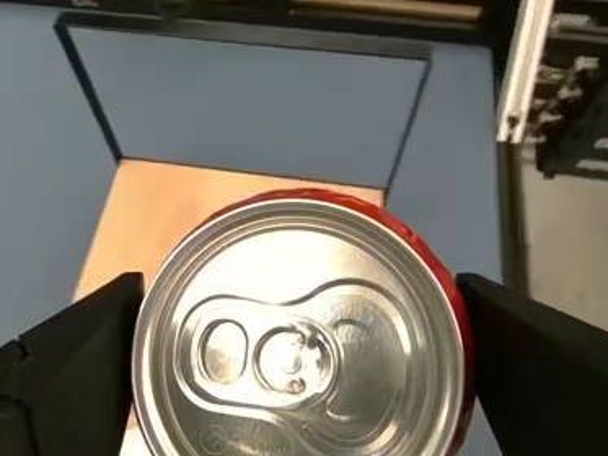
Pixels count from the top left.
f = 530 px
Work out how far the red can @ (295, 349) is from the camera's viewpoint.
[a] 3 in [b] 5 in [c] 7 in
Answer: a
Give me the fingertip distance to the board @ (214, 188).
[a] 34 in [b] 20 in [c] 12 in
Answer: c
